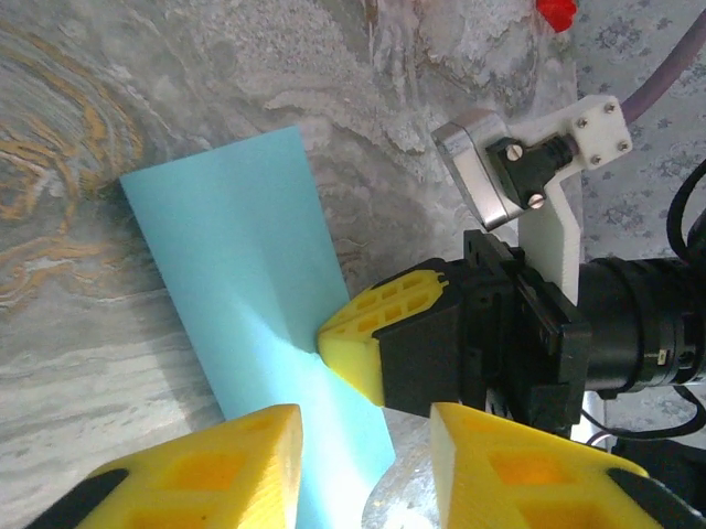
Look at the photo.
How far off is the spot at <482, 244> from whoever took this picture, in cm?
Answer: roughly 21.0 cm
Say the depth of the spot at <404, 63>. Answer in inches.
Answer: roughly 9.9 in
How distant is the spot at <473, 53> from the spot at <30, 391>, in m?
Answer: roughly 0.324 m
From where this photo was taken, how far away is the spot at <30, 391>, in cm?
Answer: roughly 12.2 cm
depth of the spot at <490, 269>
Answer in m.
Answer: roughly 0.183 m
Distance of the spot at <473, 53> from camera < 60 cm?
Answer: yes
